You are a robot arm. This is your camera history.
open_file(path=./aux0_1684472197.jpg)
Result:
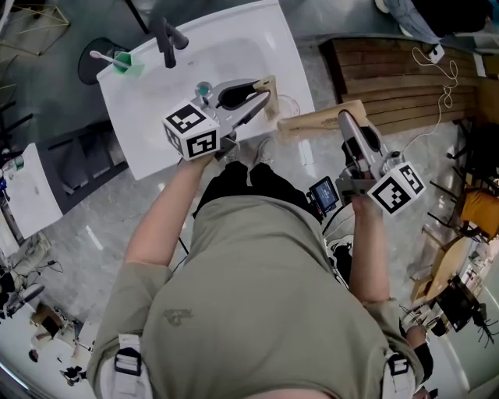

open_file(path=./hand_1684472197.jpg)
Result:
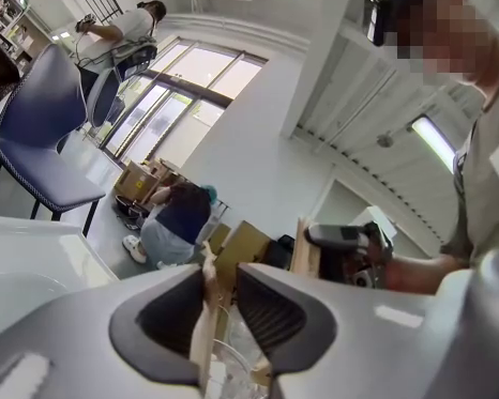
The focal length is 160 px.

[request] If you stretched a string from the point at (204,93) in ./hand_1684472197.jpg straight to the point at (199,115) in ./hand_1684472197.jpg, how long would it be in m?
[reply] I get 0.60 m.
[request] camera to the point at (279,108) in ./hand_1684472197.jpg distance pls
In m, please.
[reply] About 2.92 m.
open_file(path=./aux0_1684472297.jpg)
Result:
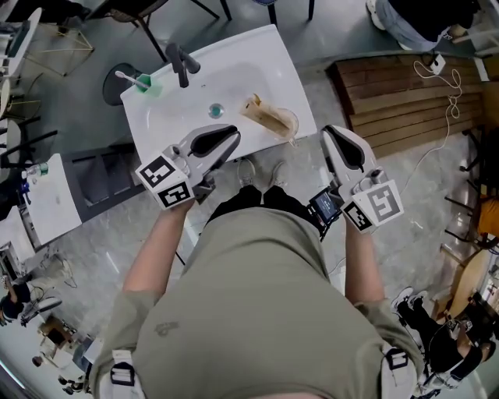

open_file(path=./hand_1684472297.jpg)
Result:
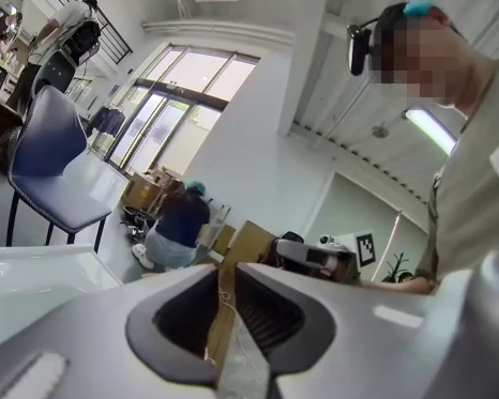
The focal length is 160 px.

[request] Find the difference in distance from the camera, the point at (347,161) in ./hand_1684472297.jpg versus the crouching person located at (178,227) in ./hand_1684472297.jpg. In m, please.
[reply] Looks like 1.64 m.
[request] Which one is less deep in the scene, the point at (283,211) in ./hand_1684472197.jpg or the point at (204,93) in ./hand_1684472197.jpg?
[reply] The point at (283,211) in ./hand_1684472197.jpg is closer.
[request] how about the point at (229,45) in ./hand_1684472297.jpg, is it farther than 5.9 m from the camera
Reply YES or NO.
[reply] NO
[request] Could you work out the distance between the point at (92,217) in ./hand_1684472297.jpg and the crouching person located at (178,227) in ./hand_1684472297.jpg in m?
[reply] ~0.62 m
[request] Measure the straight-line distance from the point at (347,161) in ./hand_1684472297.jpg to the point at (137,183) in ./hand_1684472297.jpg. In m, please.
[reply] roughly 3.50 m
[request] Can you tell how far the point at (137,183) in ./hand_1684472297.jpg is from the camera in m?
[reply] Somewhere near 2.03 m.
